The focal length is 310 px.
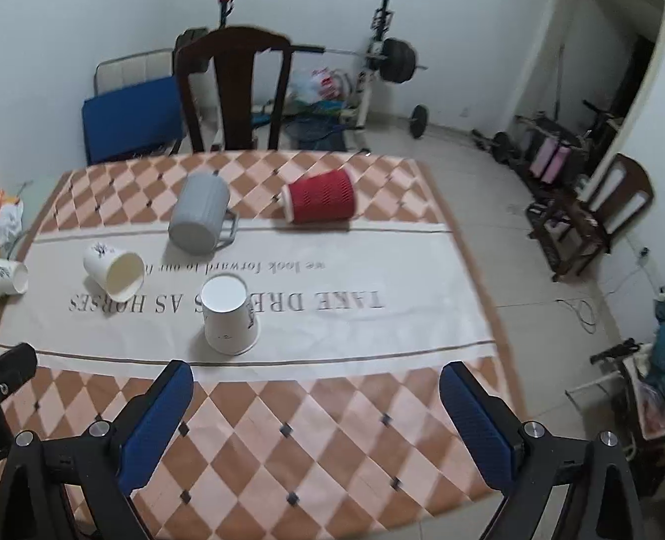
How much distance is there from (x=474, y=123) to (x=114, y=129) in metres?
2.815

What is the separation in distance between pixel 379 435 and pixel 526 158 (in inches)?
126.52

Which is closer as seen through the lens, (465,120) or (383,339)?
(383,339)

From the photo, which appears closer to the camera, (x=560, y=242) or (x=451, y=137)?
(x=560, y=242)

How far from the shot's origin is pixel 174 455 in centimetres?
26.3

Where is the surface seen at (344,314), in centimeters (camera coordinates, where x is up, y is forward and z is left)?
(-6.0, 41.2, -1.7)

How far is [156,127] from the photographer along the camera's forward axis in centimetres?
102.0

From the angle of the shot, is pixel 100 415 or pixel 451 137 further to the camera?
pixel 451 137

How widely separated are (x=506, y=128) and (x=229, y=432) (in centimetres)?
319.6

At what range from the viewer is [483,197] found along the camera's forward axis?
1980 millimetres

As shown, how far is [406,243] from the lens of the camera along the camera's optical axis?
0.513m

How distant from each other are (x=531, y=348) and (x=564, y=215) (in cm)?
134.5

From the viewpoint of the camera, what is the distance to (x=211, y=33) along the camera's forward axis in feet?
2.419

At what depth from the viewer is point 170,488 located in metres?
0.238

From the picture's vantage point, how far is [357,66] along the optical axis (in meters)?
1.939

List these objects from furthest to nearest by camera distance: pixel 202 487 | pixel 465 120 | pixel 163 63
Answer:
1. pixel 465 120
2. pixel 163 63
3. pixel 202 487

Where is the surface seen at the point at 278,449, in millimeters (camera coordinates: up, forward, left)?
(-198, 294, 58)

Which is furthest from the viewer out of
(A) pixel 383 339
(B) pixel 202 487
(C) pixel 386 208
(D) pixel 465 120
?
(D) pixel 465 120

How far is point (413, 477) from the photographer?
11.47 inches

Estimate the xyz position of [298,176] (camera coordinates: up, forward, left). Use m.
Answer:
(0.183, 0.577, 0.066)

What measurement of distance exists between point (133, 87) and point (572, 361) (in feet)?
8.188

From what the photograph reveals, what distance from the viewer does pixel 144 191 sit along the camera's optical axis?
50.0 cm

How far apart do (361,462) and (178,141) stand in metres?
1.353
